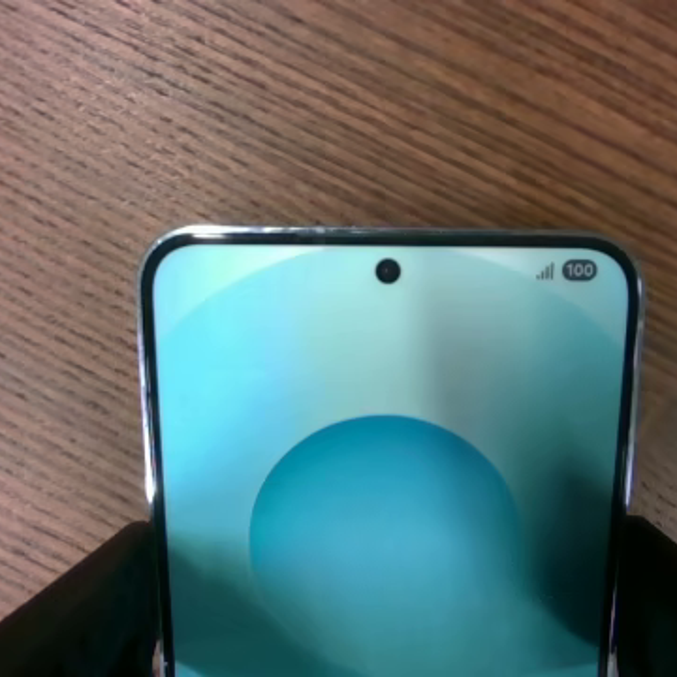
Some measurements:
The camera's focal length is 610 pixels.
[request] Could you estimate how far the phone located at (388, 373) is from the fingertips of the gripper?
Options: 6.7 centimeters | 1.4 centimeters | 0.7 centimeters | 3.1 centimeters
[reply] 3.1 centimeters
